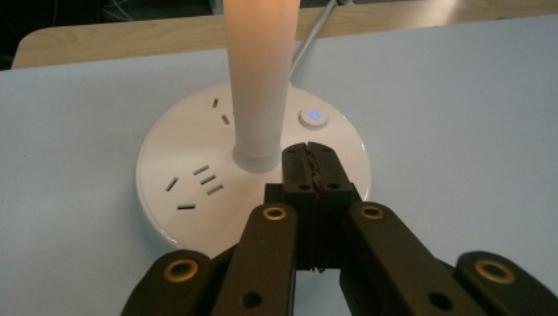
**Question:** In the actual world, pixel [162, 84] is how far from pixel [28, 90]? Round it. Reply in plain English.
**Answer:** Close to 9 centimetres.

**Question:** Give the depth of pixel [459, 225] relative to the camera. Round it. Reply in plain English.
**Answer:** Close to 16 centimetres.

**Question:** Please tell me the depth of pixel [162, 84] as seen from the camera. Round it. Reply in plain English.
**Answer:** 21 centimetres.

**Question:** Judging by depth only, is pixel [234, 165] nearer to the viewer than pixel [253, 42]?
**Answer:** no

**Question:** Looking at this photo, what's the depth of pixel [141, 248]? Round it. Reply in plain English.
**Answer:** Looks like 14 centimetres.

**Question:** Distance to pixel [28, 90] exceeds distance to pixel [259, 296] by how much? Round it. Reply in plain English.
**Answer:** Looks like 15 centimetres.

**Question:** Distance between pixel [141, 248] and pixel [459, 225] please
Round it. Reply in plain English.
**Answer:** Around 17 centimetres.

